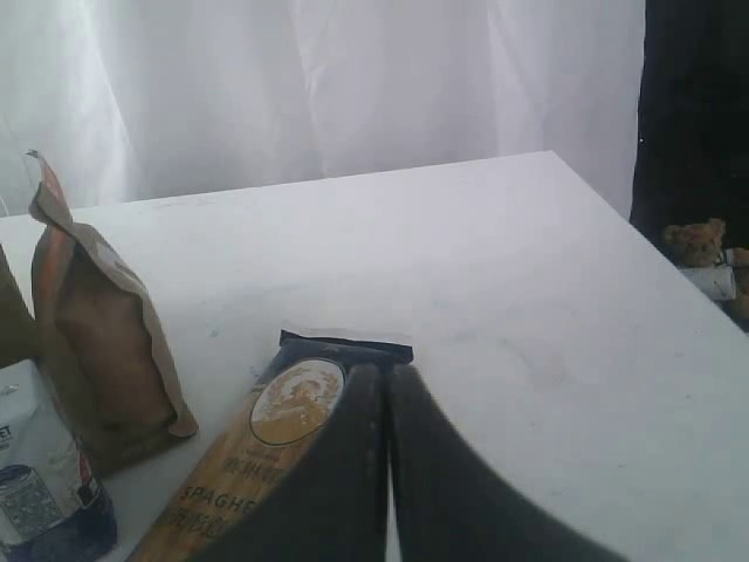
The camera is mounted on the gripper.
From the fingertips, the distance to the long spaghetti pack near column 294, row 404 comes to 239 mm.
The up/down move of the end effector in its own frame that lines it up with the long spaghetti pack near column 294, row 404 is 131 mm down.
